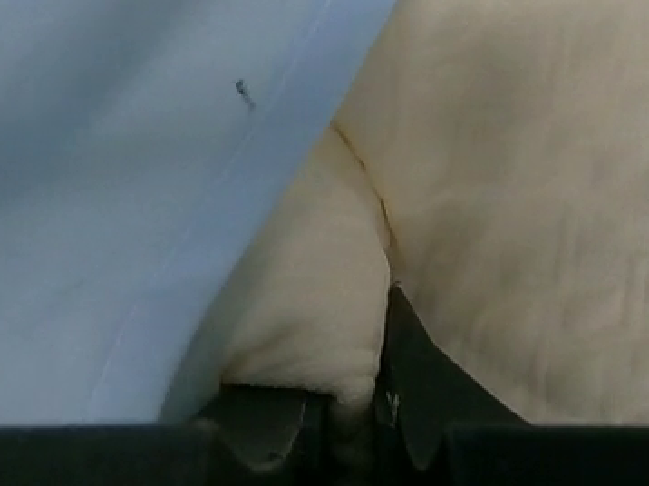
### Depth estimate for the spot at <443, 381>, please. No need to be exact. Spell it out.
ninety-three millimetres

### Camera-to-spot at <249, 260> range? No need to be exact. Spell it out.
one hundred ten millimetres

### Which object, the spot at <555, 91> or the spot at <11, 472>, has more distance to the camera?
the spot at <555, 91>

